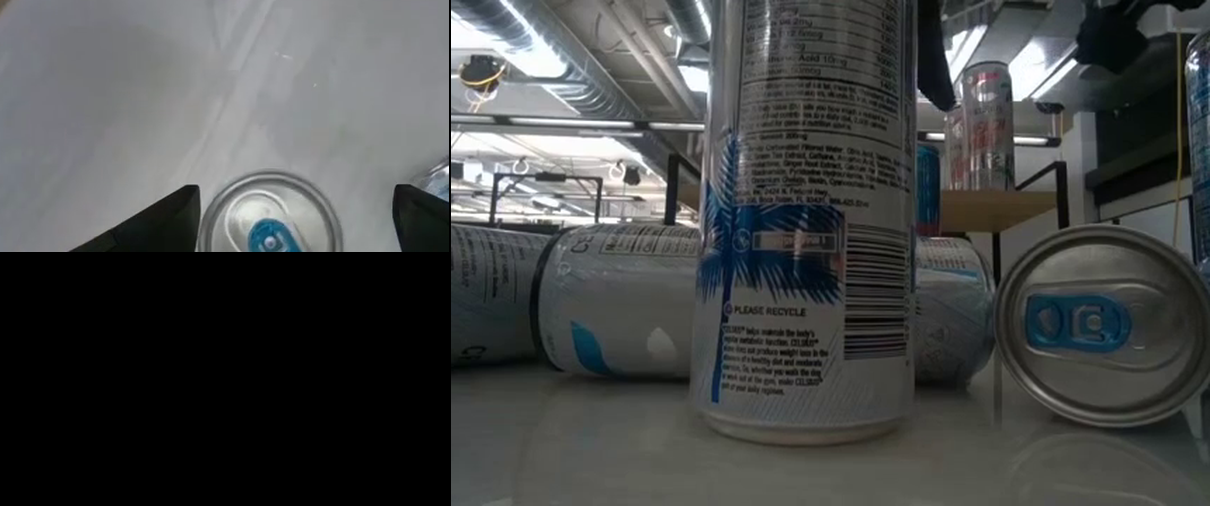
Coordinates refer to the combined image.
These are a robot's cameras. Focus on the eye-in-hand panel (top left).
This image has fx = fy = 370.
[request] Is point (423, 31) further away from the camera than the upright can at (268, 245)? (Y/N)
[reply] Y.
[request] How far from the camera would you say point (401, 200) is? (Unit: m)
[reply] 0.095 m.
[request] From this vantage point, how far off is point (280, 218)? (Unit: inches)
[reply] 5.0 in.
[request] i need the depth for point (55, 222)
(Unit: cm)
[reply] 27.1 cm.
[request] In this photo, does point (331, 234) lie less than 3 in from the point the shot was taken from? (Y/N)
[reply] N.
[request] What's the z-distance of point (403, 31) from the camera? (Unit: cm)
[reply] 30.1 cm.
